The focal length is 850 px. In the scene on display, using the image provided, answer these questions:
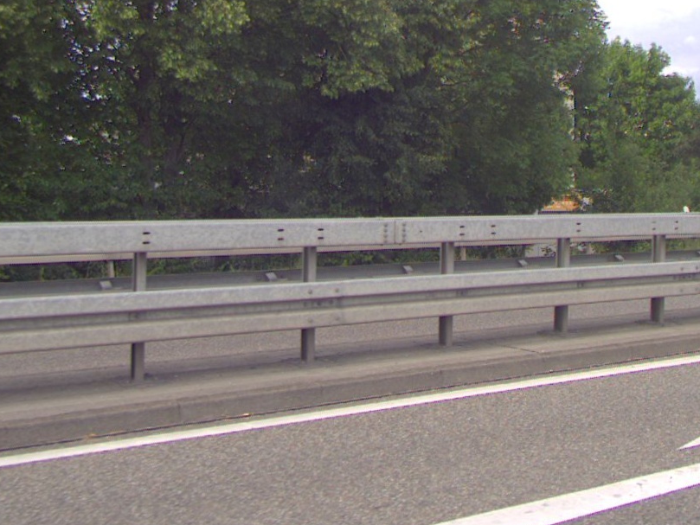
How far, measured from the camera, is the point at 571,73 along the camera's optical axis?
75.3 feet

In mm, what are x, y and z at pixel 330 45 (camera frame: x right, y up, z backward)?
(-420, 4673, -18728)

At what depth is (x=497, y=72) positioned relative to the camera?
20007 mm

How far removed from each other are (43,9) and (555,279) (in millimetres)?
11872

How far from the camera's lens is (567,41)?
65.0ft

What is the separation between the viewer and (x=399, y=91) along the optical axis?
62.5 ft

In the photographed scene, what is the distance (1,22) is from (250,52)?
5.45 metres

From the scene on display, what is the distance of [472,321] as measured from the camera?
946 centimetres

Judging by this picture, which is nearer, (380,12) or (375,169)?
(380,12)

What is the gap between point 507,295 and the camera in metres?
7.09

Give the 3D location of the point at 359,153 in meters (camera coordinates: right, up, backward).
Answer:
(0.22, 2.43, -19.52)

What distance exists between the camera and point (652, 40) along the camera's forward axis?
56719 mm

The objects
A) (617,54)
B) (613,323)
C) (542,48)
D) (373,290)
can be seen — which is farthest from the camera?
(617,54)

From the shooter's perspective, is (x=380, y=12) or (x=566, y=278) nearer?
(x=566, y=278)

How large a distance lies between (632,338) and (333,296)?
2761 mm

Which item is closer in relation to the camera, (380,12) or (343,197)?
(380,12)

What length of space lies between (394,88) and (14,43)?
326 inches

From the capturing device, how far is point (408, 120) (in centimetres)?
2122

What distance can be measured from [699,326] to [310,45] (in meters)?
13.8

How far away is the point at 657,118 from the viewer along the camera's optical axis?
184ft

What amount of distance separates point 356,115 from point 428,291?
13245 millimetres

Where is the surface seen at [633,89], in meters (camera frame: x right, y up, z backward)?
(18.73, 11.04, -56.15)

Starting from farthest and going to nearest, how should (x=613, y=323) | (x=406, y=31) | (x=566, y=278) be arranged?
(x=406, y=31) → (x=613, y=323) → (x=566, y=278)
